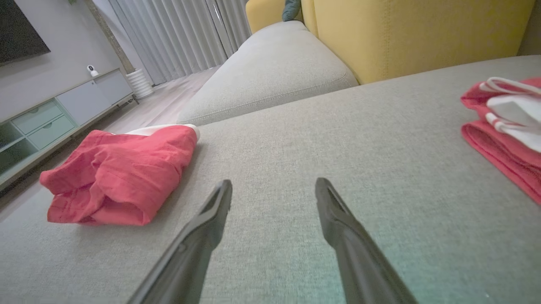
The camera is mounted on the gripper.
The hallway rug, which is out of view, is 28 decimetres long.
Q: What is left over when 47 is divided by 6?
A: Dividing 47 by 6 leaves a remainder of 5.
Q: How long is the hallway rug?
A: 28 decimetres
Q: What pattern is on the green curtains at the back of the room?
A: The curtains are grey, not green.
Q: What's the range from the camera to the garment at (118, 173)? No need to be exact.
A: About 0.19 m
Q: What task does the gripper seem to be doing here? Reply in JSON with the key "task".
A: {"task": "folding or sorting cloth items on a sofa"}
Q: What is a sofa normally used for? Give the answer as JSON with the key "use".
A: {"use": "sitting or lounging on"}
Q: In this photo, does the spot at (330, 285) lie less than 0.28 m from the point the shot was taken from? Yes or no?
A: Yes
